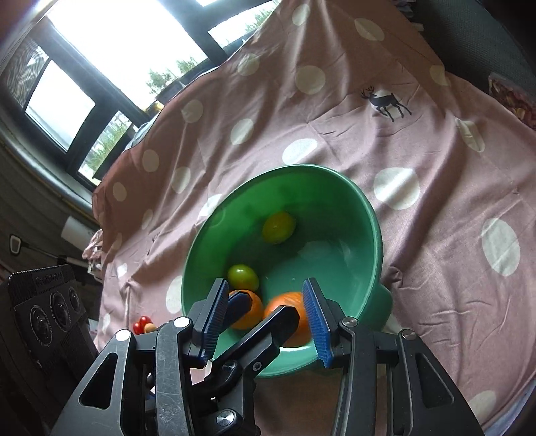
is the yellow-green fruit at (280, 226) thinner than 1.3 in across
no
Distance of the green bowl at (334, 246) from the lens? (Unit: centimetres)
roughly 21.6 cm
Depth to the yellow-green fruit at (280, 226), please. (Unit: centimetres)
roughly 24.3 cm
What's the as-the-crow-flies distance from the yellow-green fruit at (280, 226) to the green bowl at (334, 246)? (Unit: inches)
roughly 2.6 in
